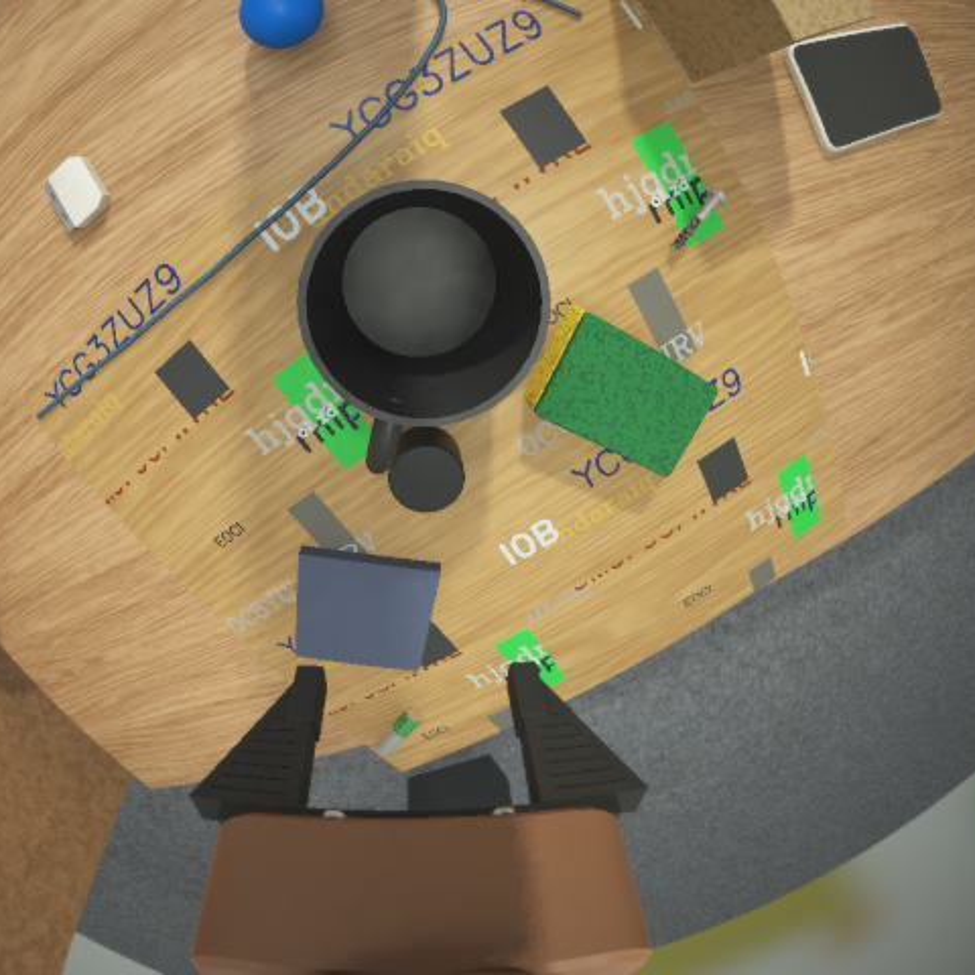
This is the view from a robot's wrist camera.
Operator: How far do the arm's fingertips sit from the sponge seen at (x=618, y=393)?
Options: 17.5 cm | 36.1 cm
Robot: 17.5 cm
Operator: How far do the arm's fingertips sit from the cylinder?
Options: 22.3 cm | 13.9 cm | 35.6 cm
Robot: 13.9 cm
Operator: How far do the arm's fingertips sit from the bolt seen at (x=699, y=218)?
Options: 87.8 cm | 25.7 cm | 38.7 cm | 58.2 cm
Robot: 25.7 cm
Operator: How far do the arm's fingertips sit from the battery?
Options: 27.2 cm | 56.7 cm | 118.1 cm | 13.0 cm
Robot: 27.2 cm
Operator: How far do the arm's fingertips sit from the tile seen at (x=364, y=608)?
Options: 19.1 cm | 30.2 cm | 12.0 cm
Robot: 19.1 cm
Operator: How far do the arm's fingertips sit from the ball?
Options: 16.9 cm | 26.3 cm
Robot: 26.3 cm
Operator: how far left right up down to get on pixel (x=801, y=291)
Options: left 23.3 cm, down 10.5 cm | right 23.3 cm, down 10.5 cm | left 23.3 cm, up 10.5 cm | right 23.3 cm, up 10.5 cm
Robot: right 23.3 cm, up 10.5 cm
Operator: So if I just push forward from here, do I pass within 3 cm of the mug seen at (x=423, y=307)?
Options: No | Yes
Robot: No
